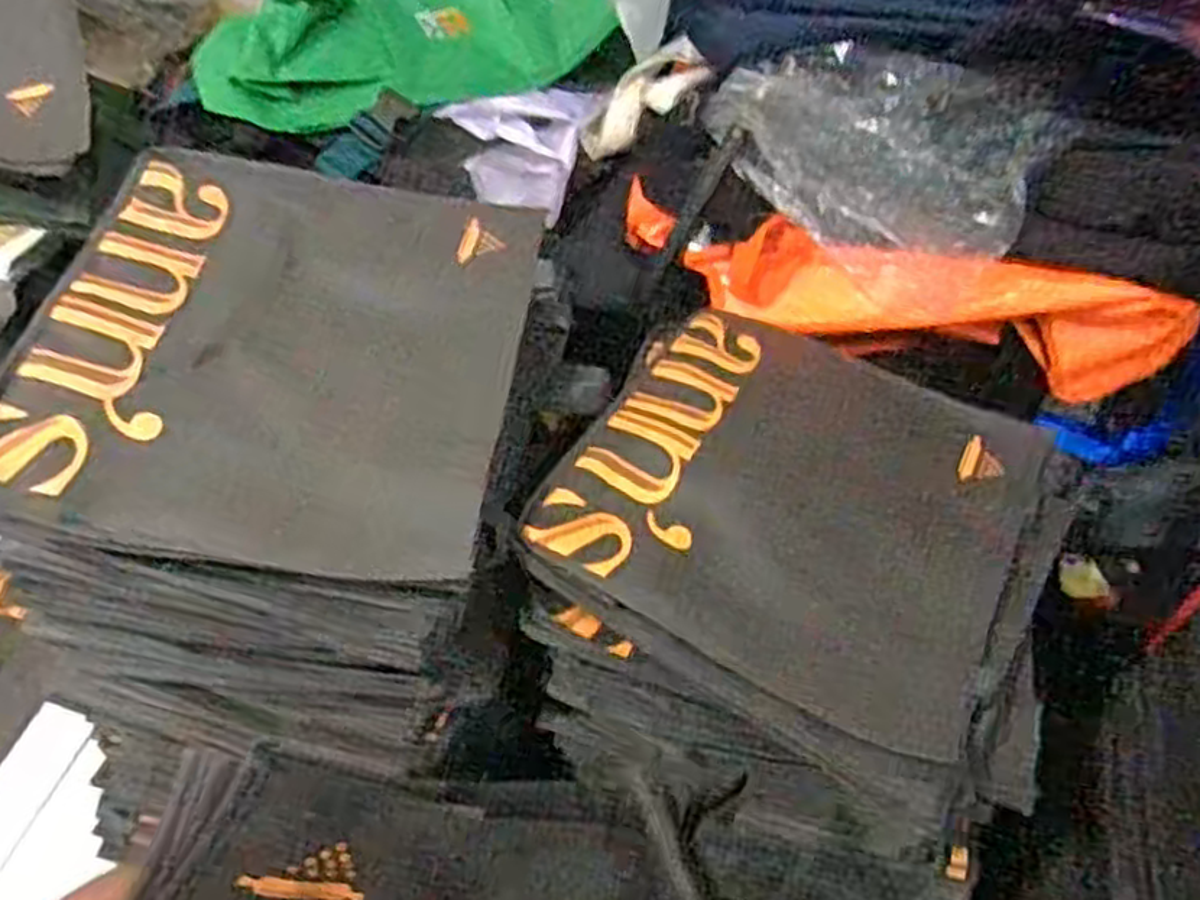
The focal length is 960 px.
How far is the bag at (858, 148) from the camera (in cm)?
66.8
